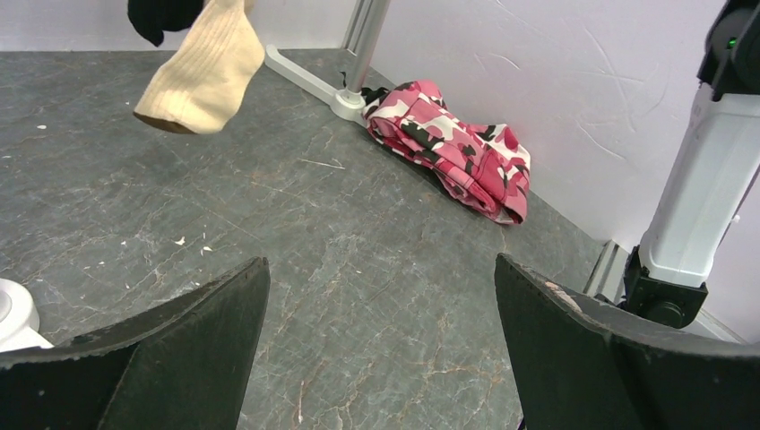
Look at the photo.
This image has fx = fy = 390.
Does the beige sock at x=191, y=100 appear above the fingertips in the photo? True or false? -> true
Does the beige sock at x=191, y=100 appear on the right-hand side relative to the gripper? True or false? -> false
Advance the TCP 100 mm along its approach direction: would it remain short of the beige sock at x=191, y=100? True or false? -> true
